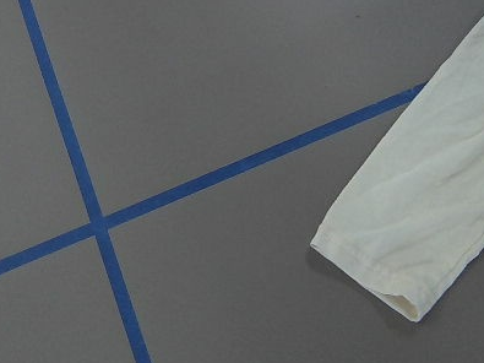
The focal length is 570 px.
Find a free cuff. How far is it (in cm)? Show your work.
Pixel: (365, 275)
Edge pixels: (317, 232), (426, 311)
Apparent span = √((426 − 317)² + (311 − 232)²) = 135 px
True span ≈ 9.1 cm
Distance = focal length × true span ÷ apparent span = 570 × 9.1 ÷ 135 = 38.4 cm
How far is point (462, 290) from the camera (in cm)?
40.8
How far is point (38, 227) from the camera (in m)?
0.427
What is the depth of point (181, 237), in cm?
42.3
